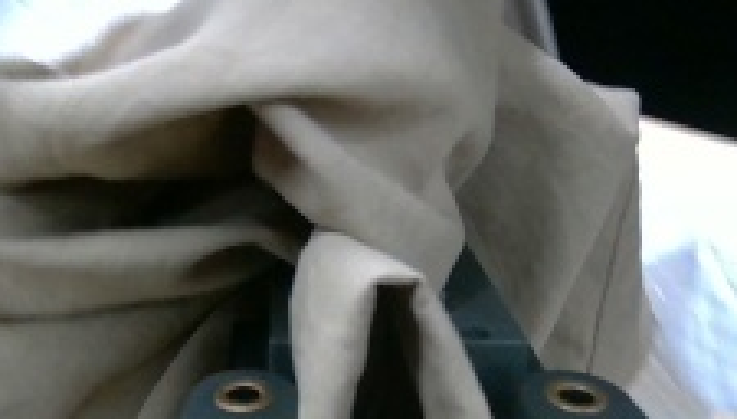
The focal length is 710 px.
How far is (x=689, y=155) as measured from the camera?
15.87 inches

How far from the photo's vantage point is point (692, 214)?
0.365 m

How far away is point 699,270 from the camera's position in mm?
332

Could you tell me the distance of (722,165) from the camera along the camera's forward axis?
39.6 centimetres

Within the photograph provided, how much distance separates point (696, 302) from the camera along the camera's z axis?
31.5 cm

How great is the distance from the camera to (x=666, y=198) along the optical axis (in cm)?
37.4

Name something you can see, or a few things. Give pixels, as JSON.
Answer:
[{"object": "cloth", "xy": [155, 217]}]
